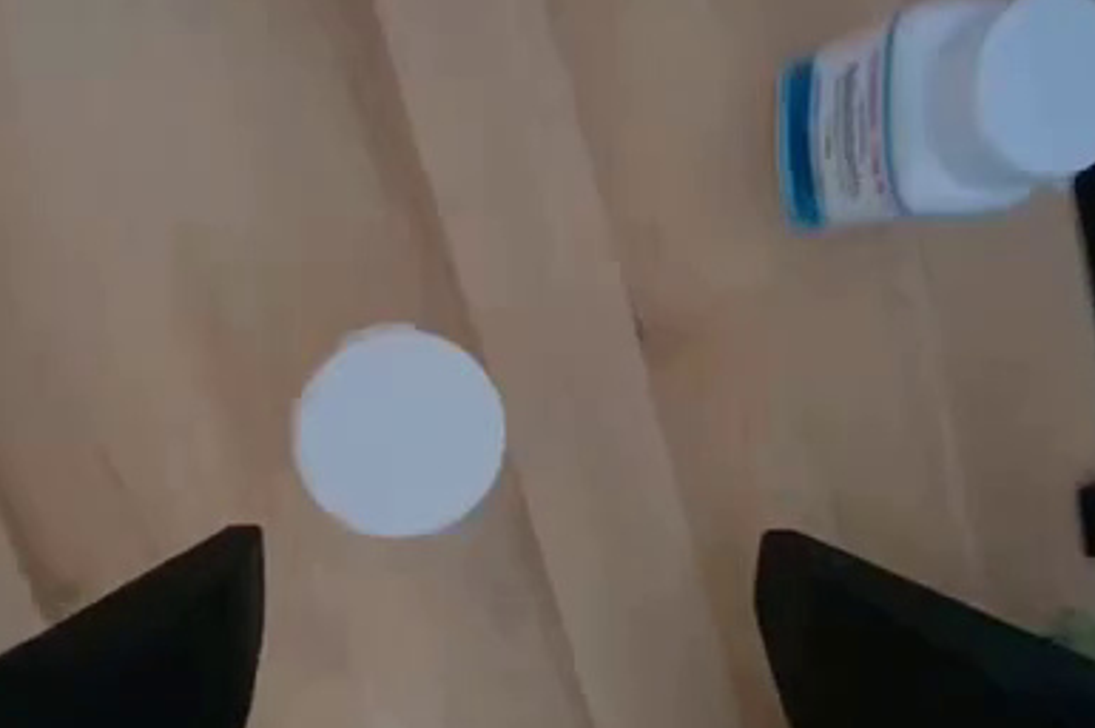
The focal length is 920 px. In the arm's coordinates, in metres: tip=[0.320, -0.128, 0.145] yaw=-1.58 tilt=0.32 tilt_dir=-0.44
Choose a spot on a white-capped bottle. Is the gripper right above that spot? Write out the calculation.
White-capped bottle: at (402, 430)
Going straight down, the gripper lands at: (436, 482)
Gap right in the picture ≈ -0.007 m
Gap up in the picture ≈ 0.011 m
Picture right, in the arm's axes = (cos(yaw), sin(yaw)) = (cos(-1.58), sin(-1.58)) = (-0.009, -1.000)
Picture up, in the arm's axes = (-sin(yaw), cos(yaw)) = (1.000, -0.009)
Move = gap right × picture right + gap up × picture up = -0.007 × (-0.009, -1.000) + 0.011 × (1.000, -0.009) = (0.011, 0.007) m
Target = tip + move = (0.320, -0.128) + (0.011, 0.007) = (0.331, -0.121) m
Length of the move = √(0.011² + 0.007²) = 0.013 m
Lined up (within 0.02 m)? 0.013 < 0.02, so yes
